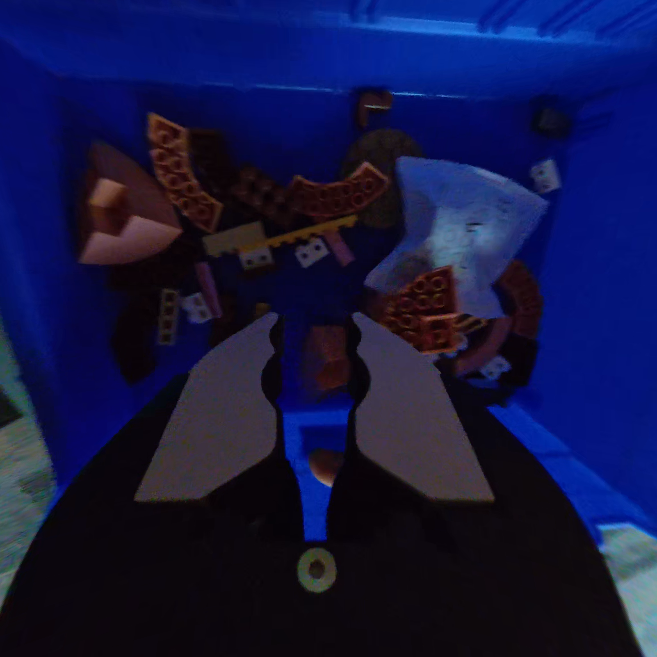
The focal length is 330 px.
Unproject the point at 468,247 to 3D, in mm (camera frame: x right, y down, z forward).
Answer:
(68, -39, 165)

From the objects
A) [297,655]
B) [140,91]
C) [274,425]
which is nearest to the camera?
[297,655]

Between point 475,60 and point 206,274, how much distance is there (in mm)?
156

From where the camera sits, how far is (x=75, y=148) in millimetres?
159

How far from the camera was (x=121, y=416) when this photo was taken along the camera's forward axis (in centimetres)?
19.2

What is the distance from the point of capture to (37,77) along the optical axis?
14.0 centimetres

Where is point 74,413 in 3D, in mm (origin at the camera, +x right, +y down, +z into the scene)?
(-124, 42, 156)

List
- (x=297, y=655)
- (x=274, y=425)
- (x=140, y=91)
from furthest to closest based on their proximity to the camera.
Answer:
1. (x=140, y=91)
2. (x=274, y=425)
3. (x=297, y=655)

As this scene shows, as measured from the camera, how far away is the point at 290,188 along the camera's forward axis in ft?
0.554

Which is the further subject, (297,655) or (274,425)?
(274,425)

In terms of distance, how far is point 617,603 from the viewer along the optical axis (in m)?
0.049

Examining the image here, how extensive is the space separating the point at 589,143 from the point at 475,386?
148mm

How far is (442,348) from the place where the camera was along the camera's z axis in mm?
158

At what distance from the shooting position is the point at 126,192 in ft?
0.485

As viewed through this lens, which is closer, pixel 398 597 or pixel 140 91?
pixel 398 597

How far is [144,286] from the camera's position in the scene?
0.177 metres

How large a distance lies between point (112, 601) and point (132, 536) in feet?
0.038

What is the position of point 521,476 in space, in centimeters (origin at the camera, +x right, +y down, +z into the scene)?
(3.9, 3.0, 6.7)

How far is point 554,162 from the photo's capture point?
186 millimetres

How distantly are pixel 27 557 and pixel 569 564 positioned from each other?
88 mm

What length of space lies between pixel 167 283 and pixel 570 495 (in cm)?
23.9

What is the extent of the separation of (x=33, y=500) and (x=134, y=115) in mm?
1257
